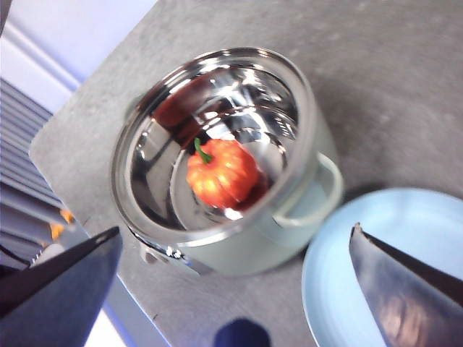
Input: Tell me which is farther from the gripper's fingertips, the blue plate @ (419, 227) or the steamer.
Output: the blue plate
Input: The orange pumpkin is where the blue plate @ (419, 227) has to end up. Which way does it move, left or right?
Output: left
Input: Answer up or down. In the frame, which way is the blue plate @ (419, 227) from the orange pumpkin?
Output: down
